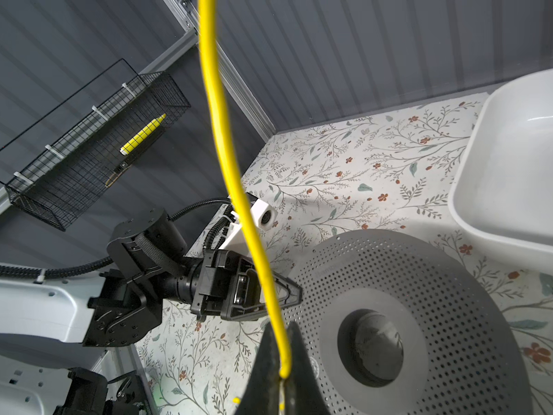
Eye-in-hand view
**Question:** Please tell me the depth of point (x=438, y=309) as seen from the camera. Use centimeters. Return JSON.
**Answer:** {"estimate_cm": 19.1}

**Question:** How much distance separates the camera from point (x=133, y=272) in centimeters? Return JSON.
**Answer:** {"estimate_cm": 27.9}

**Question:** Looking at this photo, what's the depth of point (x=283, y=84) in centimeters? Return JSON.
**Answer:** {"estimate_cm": 70.8}

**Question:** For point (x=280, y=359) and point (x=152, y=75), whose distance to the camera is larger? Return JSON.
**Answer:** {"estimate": "point (x=152, y=75)"}

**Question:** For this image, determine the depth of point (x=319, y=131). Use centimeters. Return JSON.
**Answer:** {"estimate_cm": 66.4}

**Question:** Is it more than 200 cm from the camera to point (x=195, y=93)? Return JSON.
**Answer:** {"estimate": false}

